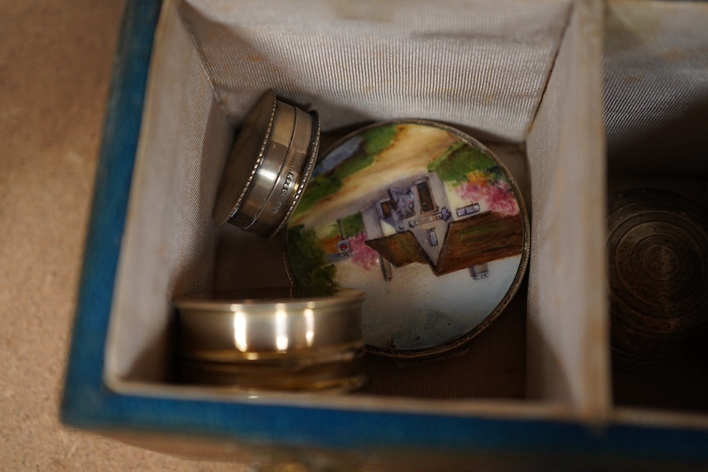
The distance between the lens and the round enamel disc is 19 centimetres.
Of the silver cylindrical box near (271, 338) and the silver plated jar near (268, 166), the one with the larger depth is the silver plated jar.
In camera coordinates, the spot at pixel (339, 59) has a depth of 18 centimetres.
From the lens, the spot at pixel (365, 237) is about 19 centimetres away.
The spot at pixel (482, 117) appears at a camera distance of 19 centimetres.
